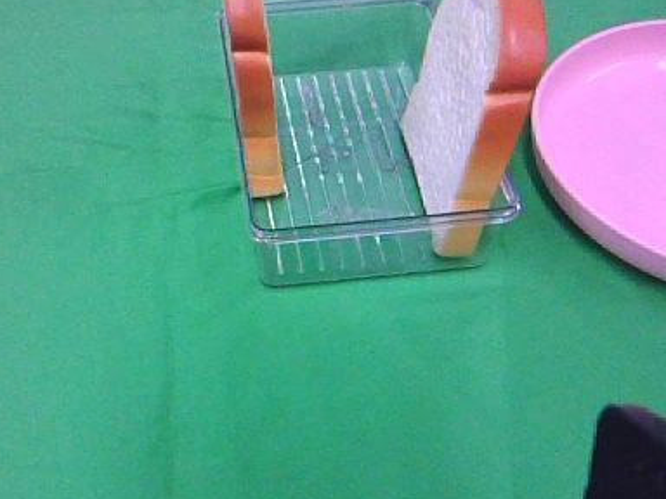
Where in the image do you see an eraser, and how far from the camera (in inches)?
eraser not visible
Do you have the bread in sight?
yep
